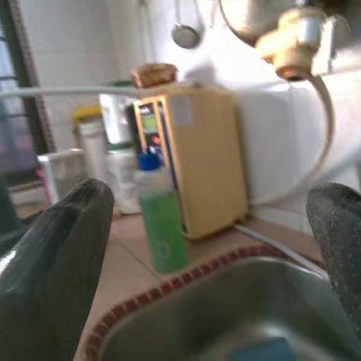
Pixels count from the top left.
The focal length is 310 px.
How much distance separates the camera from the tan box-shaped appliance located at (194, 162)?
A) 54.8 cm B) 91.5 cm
A
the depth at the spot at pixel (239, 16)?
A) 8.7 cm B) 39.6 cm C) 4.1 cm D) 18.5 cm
B
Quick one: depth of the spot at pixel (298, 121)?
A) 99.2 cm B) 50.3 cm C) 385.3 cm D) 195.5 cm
B
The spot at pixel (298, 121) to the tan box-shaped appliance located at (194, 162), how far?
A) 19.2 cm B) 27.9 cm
A
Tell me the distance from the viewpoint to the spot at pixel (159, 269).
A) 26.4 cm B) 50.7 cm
B
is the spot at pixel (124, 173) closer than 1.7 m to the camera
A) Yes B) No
A
